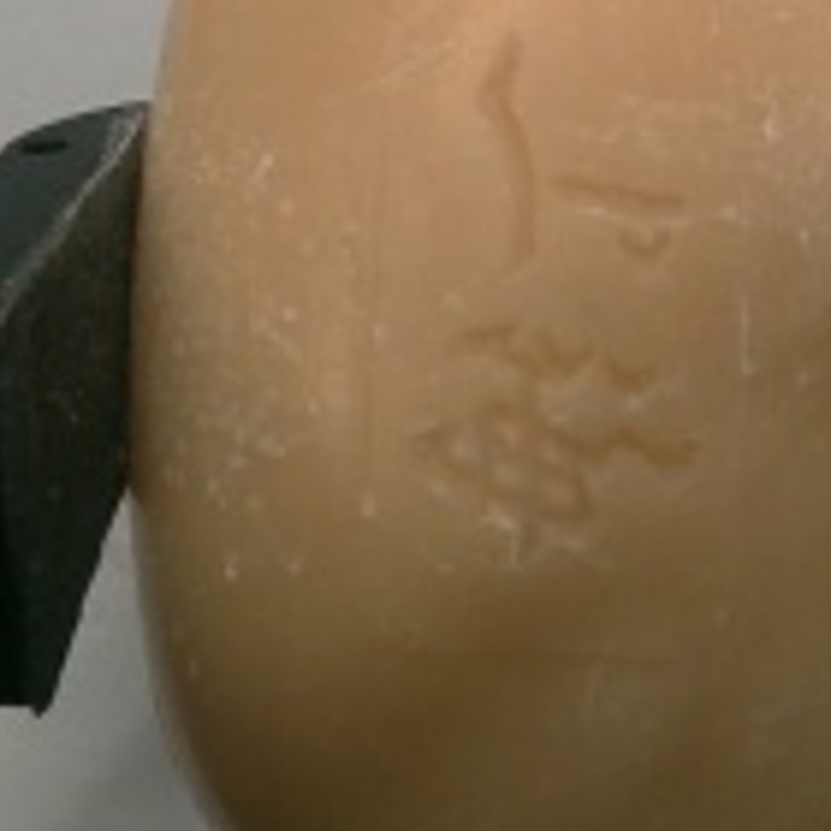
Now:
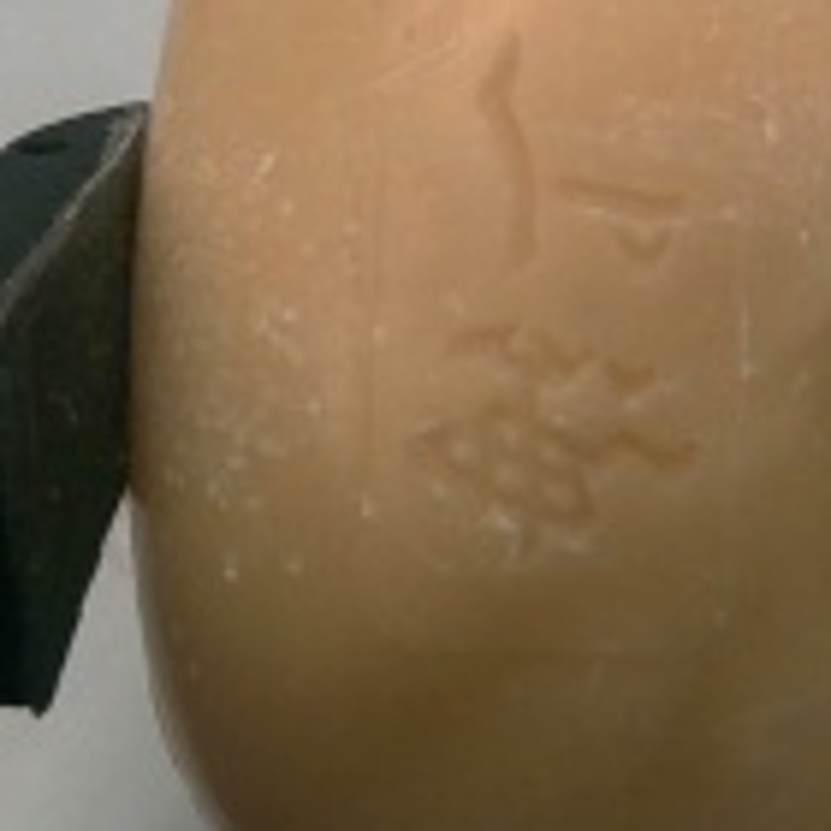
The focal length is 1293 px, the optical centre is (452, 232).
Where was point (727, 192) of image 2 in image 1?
moved
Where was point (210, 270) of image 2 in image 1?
moved
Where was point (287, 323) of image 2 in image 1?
moved
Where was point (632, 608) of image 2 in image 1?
moved
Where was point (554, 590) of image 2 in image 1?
moved
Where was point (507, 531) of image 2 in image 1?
moved
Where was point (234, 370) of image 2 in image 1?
moved
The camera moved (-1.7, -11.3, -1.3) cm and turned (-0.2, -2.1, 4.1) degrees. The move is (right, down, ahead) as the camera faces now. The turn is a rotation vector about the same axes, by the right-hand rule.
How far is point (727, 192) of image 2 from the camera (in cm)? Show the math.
Match in image 1: it moved, so can't triangulate
Depth ≈ 8.2 cm
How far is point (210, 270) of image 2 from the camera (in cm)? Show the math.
Match in image 1: it moved, so can't triangulate
Depth ≈ 8.6 cm
